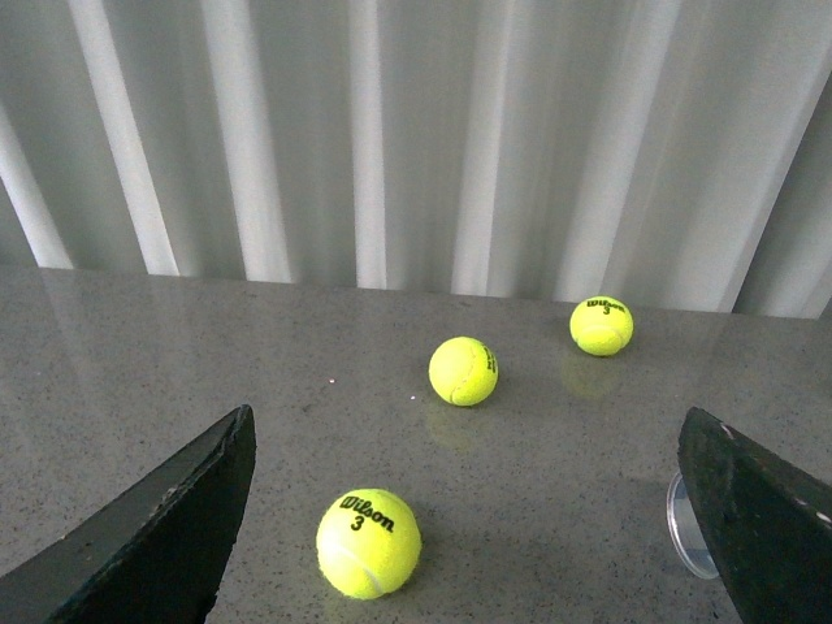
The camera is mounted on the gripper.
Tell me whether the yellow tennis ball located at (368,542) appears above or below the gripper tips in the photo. below
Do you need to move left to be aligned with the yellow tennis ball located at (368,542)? yep
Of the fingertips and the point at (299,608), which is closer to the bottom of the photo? the point at (299,608)
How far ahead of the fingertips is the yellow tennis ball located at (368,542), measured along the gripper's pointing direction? 13.3cm
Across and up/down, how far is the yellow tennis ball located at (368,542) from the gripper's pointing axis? left: 3.8cm / down: 21.3cm
